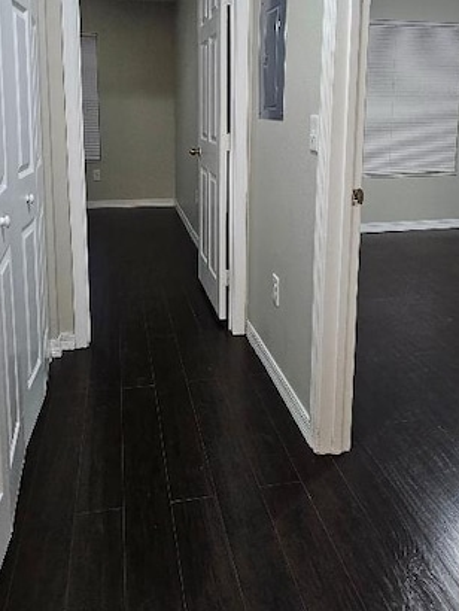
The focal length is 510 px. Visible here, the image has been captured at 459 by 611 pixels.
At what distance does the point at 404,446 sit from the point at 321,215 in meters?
0.97

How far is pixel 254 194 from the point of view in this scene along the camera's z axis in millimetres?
2625

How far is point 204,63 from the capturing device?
9.95ft

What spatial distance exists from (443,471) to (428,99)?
3.76 meters

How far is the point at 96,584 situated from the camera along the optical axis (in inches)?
63.9

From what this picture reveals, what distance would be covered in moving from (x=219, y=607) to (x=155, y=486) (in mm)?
481

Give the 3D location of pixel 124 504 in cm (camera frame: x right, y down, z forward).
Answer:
(-34, 60, 189)

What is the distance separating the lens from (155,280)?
12.2ft

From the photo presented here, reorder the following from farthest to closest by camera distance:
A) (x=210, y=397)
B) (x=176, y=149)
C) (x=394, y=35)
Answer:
1. (x=176, y=149)
2. (x=394, y=35)
3. (x=210, y=397)

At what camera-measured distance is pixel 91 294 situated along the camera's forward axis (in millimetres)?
3470

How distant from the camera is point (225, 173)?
8.89ft

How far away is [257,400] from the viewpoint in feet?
7.94

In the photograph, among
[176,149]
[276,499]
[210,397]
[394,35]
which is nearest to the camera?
[276,499]

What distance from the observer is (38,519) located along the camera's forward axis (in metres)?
1.83

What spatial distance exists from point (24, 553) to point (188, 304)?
71.6 inches

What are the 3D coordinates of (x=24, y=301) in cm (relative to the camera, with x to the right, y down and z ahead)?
(-74, -4, 190)

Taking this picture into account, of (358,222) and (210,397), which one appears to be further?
(210,397)

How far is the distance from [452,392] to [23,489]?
1816 mm

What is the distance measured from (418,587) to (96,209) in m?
4.91

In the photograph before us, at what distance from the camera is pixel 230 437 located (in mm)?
2201

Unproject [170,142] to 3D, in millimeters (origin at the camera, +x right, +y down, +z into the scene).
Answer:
(-697, -1959, 5770)

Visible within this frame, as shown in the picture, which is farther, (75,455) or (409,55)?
(409,55)

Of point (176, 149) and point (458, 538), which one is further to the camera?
point (176, 149)
